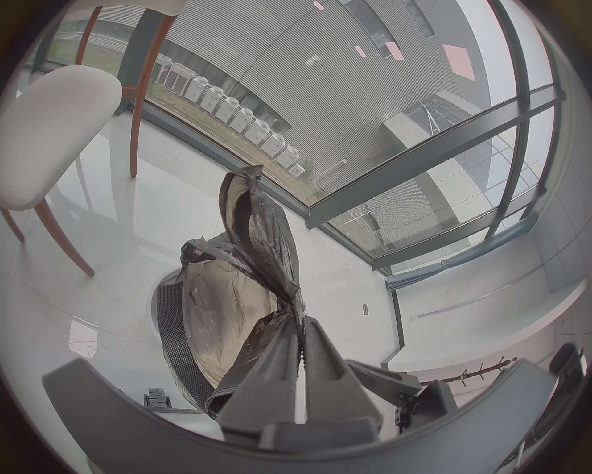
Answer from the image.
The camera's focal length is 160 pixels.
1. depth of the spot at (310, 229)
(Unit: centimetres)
Maybe 126.9cm.
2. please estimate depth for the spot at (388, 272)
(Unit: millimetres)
Roughly 2448mm from the viewpoint.
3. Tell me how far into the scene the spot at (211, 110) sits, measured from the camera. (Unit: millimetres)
Around 624mm.
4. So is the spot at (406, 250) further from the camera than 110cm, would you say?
yes
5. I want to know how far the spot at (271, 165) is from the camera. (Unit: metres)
Roughly 0.948m.
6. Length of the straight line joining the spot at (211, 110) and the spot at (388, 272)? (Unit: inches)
Roughly 117.6in.
